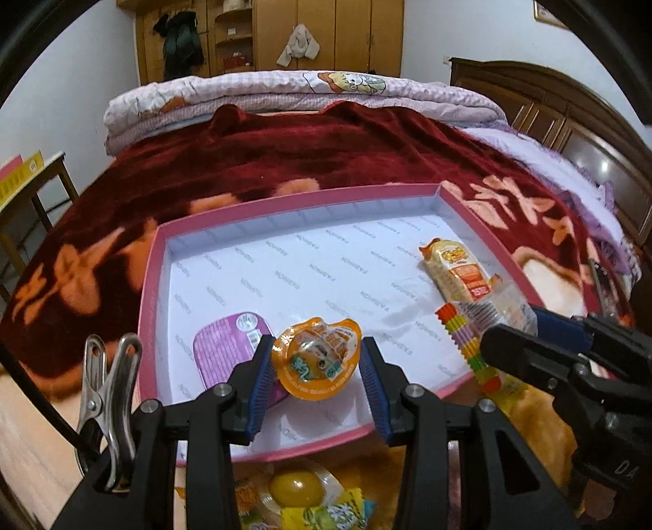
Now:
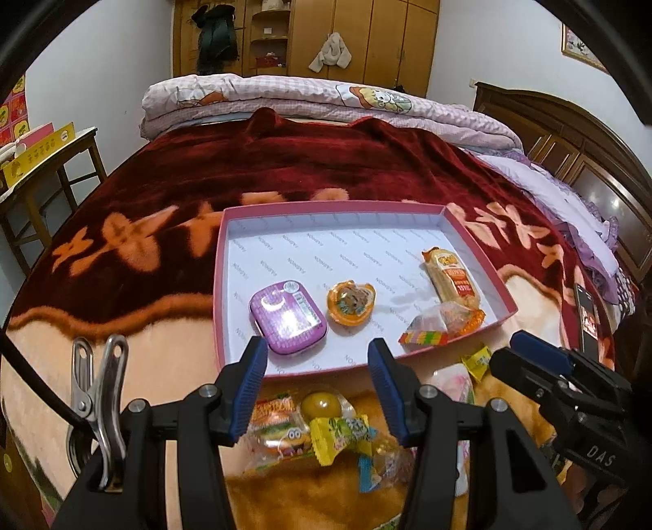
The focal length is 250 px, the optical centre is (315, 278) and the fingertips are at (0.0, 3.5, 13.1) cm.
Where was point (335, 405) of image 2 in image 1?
[313, 487]
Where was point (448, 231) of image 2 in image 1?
[447, 215]
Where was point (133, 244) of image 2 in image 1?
[74, 281]
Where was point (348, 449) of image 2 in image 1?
out of view
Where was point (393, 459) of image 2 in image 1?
out of view
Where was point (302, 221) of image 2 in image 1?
[259, 227]
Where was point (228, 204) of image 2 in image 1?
[171, 218]
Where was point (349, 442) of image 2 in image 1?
out of view
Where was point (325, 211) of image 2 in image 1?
[287, 209]
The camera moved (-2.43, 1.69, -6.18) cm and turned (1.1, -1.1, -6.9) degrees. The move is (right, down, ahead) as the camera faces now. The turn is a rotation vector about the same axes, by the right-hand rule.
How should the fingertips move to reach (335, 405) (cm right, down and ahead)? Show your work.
In image 1: (313, 487)
Lens distortion: too large to triangulate
Depth by eye ≈ 14.7 cm
Right of the camera ≈ 1.3 cm
Down from the camera ≈ 8.2 cm
Offset = (right, down, depth) - fingertips = (1.3, 8.2, 14.7) - (0.0, 3.5, 13.1) = (1.3, 4.7, 1.6) cm
Would the fingertips close on that exact spot? no
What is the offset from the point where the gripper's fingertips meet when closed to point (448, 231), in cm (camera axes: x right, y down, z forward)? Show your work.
In image 1: (447, 215)
Lens distortion: too large to triangulate
Depth by eye ≈ 29.3 cm
Right of the camera ≈ 17.7 cm
Down from the camera ≈ -6.2 cm
Offset = (right, down, depth) - fingertips = (17.7, -6.2, 29.3) - (0.0, 3.5, 13.1) = (17.7, -9.7, 16.2) cm
Would the fingertips close on that exact spot? no
